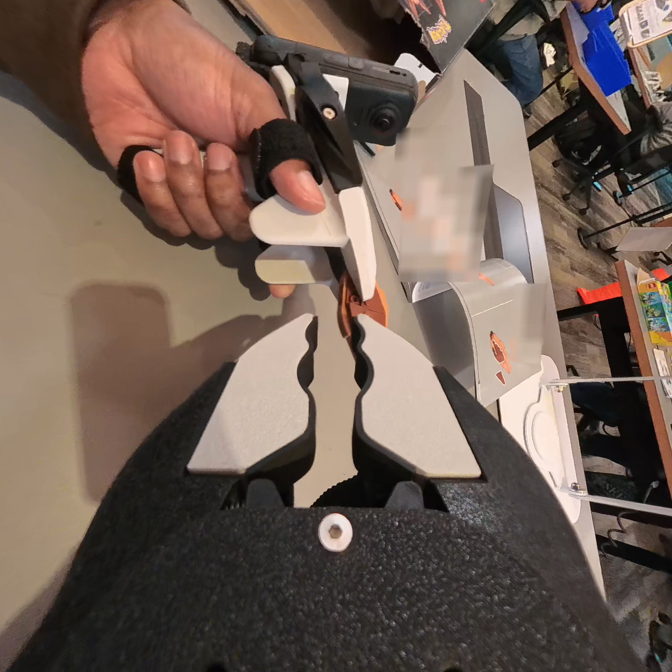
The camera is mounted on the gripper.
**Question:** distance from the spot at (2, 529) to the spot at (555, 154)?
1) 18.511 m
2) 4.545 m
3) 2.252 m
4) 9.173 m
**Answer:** 2

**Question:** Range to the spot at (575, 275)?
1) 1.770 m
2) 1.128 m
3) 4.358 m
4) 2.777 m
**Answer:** 4

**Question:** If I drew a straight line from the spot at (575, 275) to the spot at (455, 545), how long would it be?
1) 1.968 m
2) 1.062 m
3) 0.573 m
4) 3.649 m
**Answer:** 4

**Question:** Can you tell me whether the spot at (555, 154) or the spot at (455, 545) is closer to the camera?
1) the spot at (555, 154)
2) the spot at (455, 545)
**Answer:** 2

